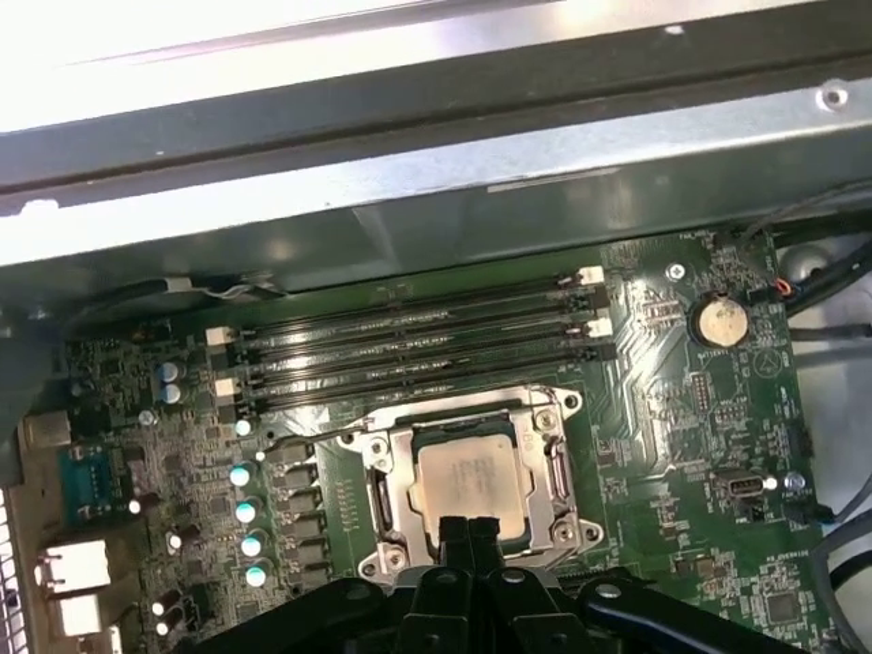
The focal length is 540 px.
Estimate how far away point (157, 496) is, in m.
0.224
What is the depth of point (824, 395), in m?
0.238
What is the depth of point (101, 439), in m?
0.225
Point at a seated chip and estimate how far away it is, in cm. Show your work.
Position in the image: (492, 459)
Edge pixels: (369, 501), (570, 470)
Size in the image = sqrt((570 - 369)^2 + (501 - 470)^2) = 203 px
True size ≈ 8.2 cm
Distance = focal length * true size / size in the image = 540 * 8.2 / 203 = 21.8 cm
